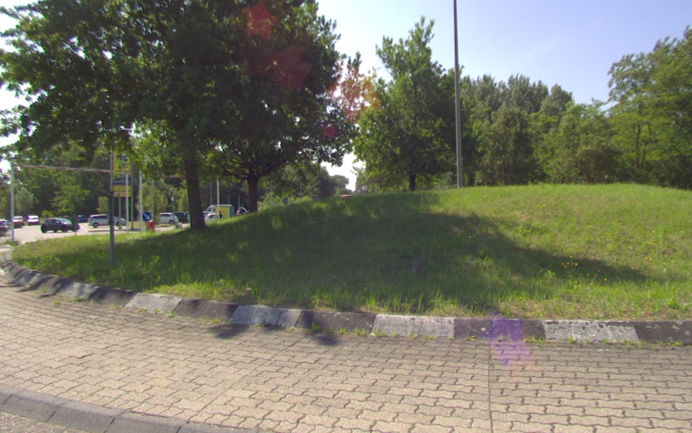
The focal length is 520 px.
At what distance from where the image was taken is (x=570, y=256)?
306 inches

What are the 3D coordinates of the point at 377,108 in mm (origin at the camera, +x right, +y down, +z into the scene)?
(1517, -4960, 24178)

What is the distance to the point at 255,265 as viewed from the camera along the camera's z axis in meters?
8.80

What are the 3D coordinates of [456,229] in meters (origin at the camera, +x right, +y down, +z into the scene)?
(2.10, 0.23, 9.63)

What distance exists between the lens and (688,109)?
125 ft

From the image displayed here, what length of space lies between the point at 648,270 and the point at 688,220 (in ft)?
9.54

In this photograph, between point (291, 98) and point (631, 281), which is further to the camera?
point (291, 98)

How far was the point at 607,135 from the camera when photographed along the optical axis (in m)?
34.3

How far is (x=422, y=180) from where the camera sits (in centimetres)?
3015

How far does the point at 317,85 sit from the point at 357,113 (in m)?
10.6

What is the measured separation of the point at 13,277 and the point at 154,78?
4.48 metres

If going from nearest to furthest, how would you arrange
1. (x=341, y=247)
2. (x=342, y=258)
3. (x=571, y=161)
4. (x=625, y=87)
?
(x=342, y=258) → (x=341, y=247) → (x=571, y=161) → (x=625, y=87)

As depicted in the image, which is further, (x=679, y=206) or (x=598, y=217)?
(x=679, y=206)

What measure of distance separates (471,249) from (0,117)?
9646 millimetres

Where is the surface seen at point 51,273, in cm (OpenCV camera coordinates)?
(-446, 83, 808)

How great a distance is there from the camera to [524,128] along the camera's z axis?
40480 millimetres

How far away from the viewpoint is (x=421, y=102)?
80.8ft

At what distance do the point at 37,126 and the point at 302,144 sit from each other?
1318cm

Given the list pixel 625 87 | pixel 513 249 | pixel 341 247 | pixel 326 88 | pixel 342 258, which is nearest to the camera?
pixel 513 249

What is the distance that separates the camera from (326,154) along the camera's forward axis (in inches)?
908

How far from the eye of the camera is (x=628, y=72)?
39826 millimetres

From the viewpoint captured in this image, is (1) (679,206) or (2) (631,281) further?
(1) (679,206)

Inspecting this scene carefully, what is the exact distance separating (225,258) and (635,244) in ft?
23.2
